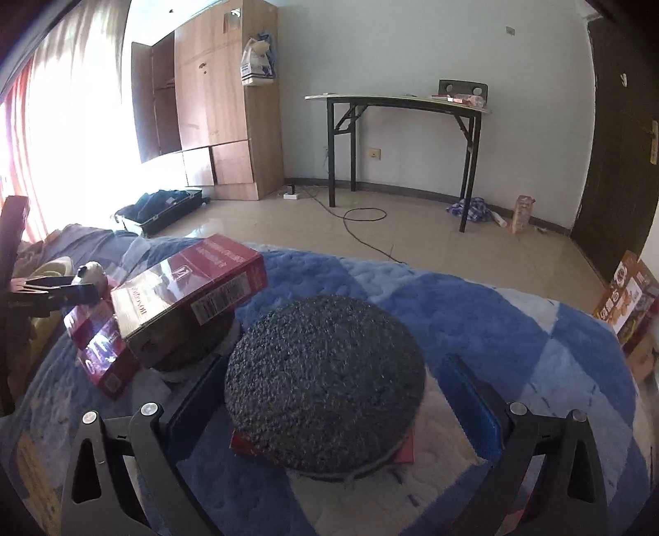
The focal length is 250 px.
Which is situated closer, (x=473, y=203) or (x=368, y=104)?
(x=368, y=104)

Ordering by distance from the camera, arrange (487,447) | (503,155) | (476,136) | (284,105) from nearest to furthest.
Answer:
(487,447), (476,136), (503,155), (284,105)

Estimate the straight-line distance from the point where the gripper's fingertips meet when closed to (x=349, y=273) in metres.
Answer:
0.17

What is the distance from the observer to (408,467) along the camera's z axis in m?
0.14

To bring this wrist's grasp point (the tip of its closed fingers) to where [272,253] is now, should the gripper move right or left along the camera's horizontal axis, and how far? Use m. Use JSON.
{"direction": "left", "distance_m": 0.086}

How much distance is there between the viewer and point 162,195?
4.715 ft

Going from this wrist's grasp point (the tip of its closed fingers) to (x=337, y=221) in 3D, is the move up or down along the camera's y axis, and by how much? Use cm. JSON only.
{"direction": "up", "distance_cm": 33.3}

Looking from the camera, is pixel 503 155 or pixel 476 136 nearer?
pixel 476 136

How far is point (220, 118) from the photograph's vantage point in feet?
4.32

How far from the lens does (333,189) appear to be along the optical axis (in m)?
1.47

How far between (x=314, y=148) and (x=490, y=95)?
4.211 feet

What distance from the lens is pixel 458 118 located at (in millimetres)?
992

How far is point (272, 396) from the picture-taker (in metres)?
0.08

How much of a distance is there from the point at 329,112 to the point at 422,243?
33.67 inches

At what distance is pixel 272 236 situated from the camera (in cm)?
128.1

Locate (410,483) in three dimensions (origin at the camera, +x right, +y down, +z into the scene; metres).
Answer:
(0.050, 0.142, 0.127)

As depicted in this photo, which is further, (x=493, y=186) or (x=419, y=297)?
(x=493, y=186)

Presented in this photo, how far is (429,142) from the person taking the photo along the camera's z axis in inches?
54.99

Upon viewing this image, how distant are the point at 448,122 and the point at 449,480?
1.69 meters

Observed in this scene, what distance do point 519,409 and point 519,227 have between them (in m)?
1.69

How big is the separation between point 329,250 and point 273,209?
0.59 m

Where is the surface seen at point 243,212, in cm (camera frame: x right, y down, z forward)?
(-60.2, -40.1, 151.6)

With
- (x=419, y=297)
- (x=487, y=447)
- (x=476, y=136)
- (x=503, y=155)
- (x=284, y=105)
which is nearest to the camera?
(x=487, y=447)

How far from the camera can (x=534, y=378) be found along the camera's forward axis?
0.535 feet

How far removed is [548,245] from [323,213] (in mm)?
1446

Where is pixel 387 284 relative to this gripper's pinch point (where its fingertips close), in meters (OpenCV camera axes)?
(0.053, -0.028, 0.147)

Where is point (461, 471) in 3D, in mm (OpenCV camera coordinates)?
(88, 138, 125)
